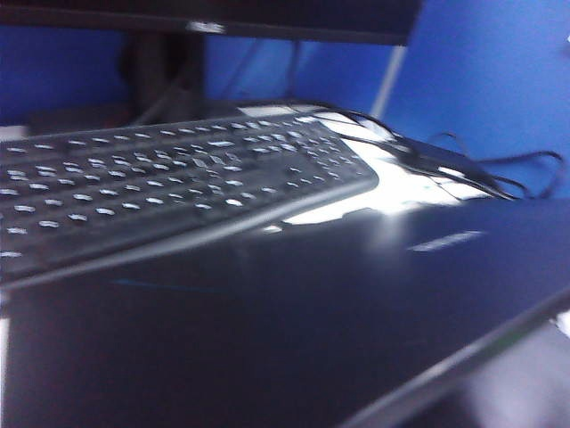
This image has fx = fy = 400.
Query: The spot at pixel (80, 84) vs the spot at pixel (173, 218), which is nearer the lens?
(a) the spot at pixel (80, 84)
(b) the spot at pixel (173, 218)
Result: (b)
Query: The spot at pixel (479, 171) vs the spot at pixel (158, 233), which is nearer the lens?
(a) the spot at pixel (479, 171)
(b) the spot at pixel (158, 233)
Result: (b)
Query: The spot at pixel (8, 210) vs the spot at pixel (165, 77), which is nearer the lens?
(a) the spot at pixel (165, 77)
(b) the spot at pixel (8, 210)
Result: (b)
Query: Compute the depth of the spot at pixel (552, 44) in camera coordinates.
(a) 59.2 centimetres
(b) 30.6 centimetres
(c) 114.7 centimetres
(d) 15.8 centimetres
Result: (a)
